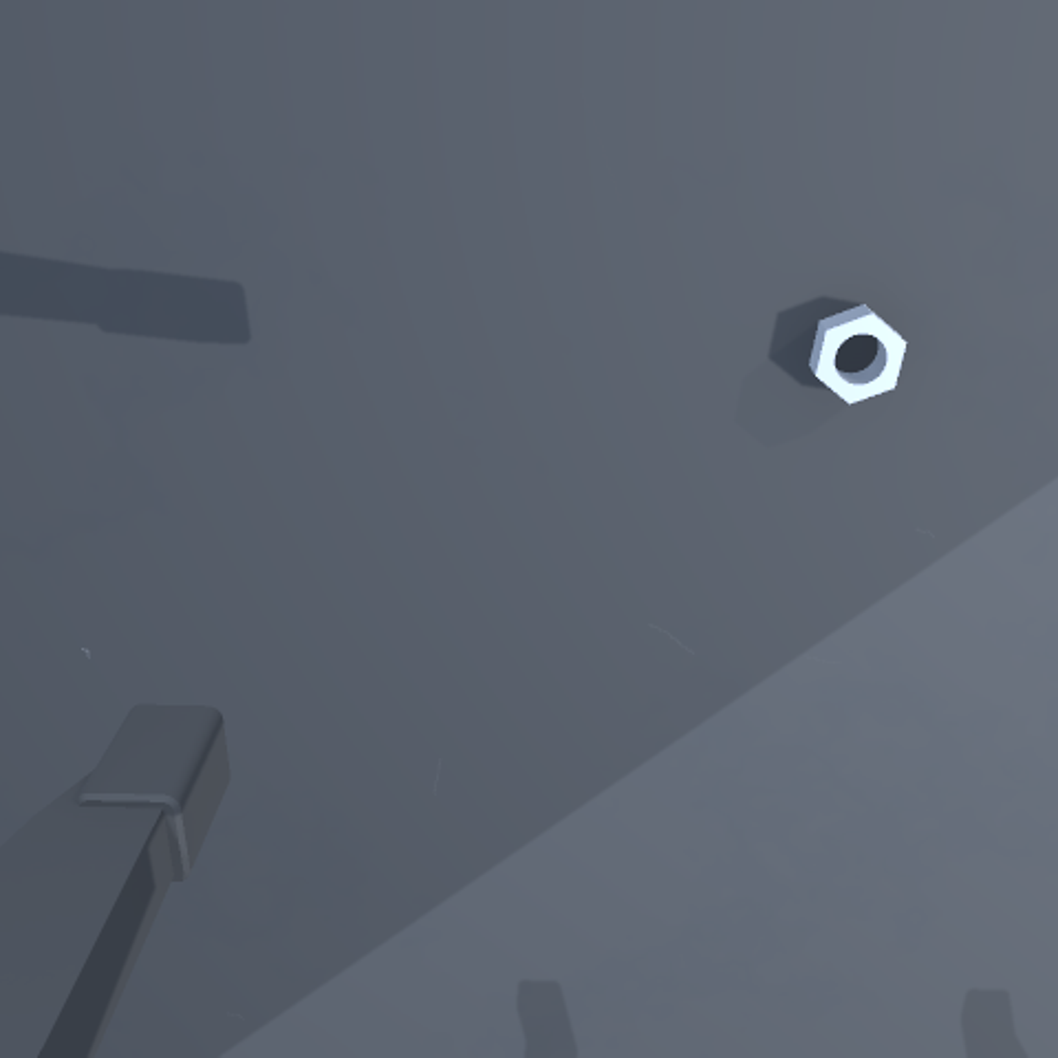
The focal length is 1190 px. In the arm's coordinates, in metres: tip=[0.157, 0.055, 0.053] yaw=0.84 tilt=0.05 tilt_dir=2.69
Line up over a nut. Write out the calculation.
Nut: pixel (867, 378)
Going straight down, the gripper lands at: (635, 412)
Offset right in the image ≈ 0.046 m
Offset up in the image ≈ 0.010 m
Image right, in the arm's axes = (cos(yaw), sin(yaw)) = (cos(0.84), sin(0.84)) = (0.667, 0.745)
Image up, in the arm's axes = (-sin(yaw), cos(yaw)) = (-0.745, 0.667)
Move = offset right × image right + offset up × image up = 0.046 × (0.667, 0.745) + 0.010 × (-0.745, 0.667) = (0.023, 0.041) m
New position = tip + move = (0.157, 0.055) + (0.023, 0.041) = (0.180, 0.096) m
Distance to move = √(0.023² + 0.041²) = 0.047 m
Lined up already (within 0.02 m)? 0.047 ≥ 0.02, so no
